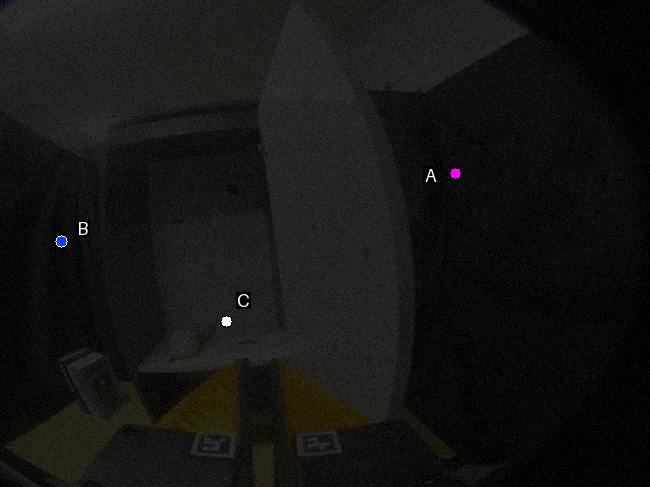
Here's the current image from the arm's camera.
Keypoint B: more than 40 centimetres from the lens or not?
yep

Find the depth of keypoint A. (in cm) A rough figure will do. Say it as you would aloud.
one hundred centimetres

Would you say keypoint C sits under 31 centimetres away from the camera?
nope

